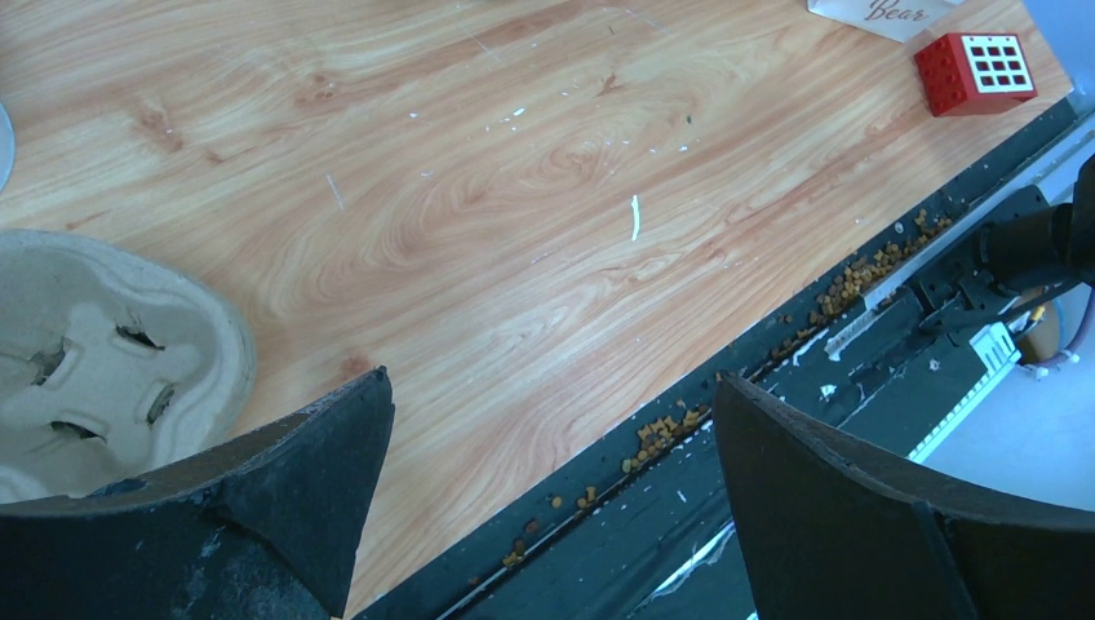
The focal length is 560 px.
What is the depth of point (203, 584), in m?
0.068
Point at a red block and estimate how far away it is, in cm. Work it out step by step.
Pixel: (975, 70)
Opposite edges: (925, 88), (1024, 58)
Size in the image = √((1024 − 925)² + (88 − 58)²) = 103 px
Physical size ≈ 9.6 cm
Depth = focal length × physical size / size in the image = 560 × 9.6 / 103 = 52.2 cm
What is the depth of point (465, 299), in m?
0.343
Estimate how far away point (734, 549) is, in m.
0.364
